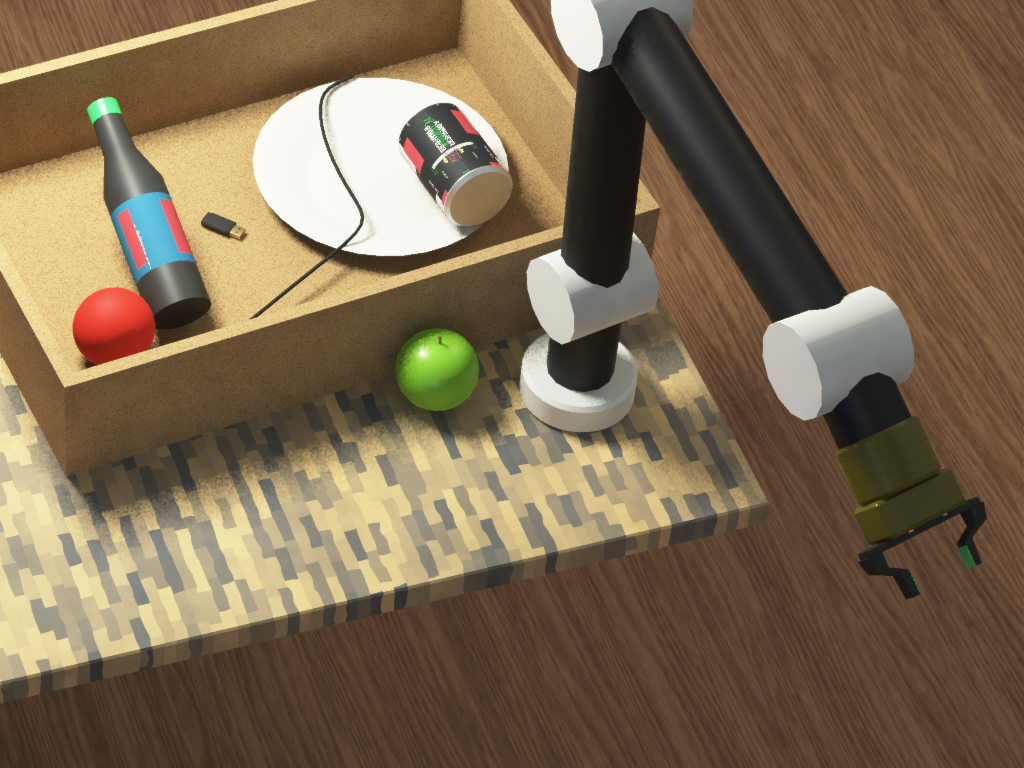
[request] In the actual world, the plate seen at (362, 162) is how far from the can seen at (455, 164)? Use a full sentence.
[reply] The can seen at (455, 164) lies at a distance from the plate seen at (362, 162) of about 0.15 metres.
[request] Range to the bottle seen at (147, 225)? Use a full sentence.
[reply] The estimated depth of the bottle seen at (147, 225) from the camera is 3.14 metres.
[request] Please compute the straight-line distance between the bottle seen at (147, 225) and the USB stick seen at (222, 225). Use a full sentence.
[reply] The distance separating the bottle seen at (147, 225) and the USB stick seen at (222, 225) is roughly 0.13 metres.
[request] how far between the point at (609, 14) and the point at (638, 474)
Use a full sentence.
[reply] In the real scene, the point at (609, 14) and the point at (638, 474) are separated by 0.51 metres, point to point.
[request] Distance between the point at (492, 77) and the point at (539, 27) please
Use a full sentence.
[reply] The 3D distance between the point at (492, 77) and the point at (539, 27) comes to 1.12 metres.
